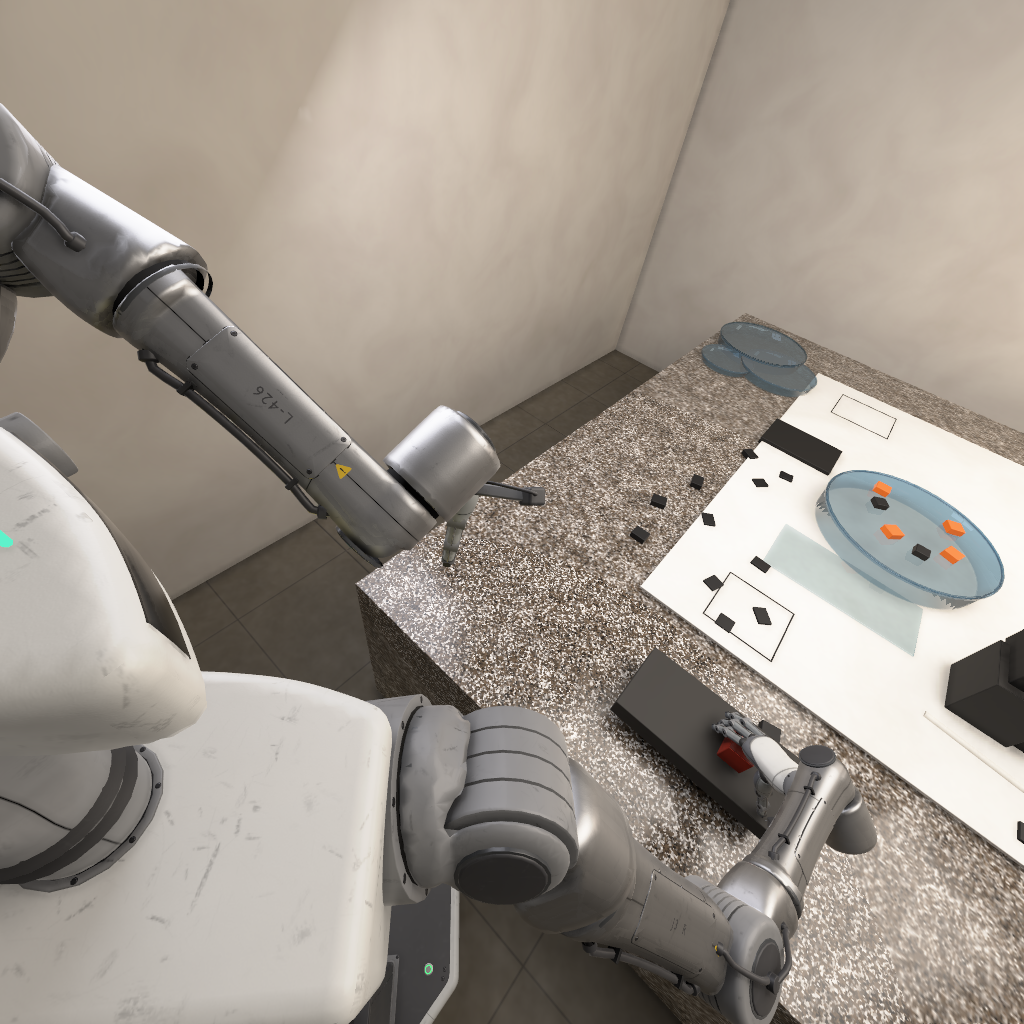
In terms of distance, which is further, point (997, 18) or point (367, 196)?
point (997, 18)

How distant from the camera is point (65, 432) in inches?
49.46

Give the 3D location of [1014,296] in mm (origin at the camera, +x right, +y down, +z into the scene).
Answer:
(2429, -1042, 2228)

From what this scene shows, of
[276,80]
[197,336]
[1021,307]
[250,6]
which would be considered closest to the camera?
[197,336]

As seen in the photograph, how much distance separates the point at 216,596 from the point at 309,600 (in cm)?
36.3

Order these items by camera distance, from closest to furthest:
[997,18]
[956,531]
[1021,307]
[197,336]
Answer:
1. [197,336]
2. [956,531]
3. [997,18]
4. [1021,307]

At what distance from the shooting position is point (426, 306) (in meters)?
1.979

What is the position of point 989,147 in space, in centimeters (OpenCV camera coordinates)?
(213.1, -162.7, 205.7)

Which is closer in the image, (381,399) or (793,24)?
(381,399)

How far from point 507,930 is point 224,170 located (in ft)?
7.285

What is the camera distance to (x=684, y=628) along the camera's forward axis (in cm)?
124.5

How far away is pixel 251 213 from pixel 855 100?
283.9cm

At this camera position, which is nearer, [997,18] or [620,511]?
[620,511]

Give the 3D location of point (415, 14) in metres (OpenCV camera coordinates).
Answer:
(-0.277, -1.427, 1.323)

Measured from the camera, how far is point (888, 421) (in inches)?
83.59

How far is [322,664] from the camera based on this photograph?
1.758 m

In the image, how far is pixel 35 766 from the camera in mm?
188

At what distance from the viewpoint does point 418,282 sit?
187.4 cm

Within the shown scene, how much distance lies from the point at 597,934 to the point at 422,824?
187 mm

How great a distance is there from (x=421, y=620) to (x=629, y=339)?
3204 mm

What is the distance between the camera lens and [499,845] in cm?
29.5

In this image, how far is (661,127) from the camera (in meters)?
2.529

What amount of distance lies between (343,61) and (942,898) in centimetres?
241.0
